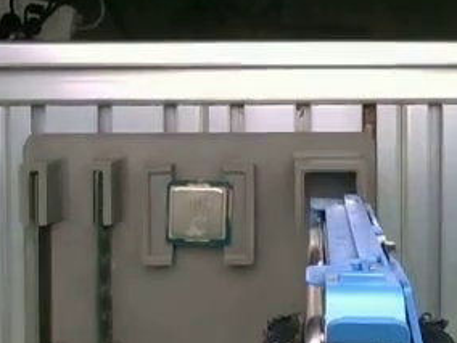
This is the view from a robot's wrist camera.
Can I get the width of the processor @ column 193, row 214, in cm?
I'd estimate 3.6 centimetres.
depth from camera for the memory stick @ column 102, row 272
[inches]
I'd say 14.0 inches.
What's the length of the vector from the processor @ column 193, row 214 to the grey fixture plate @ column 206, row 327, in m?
Looks like 0.070 metres.
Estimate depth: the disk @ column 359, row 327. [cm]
Its depth is about 13.7 centimetres.
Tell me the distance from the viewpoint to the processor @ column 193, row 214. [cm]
It's roughly 36.0 centimetres from the lens.
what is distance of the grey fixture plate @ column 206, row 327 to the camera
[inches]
Roughly 14.7 inches from the viewpoint.
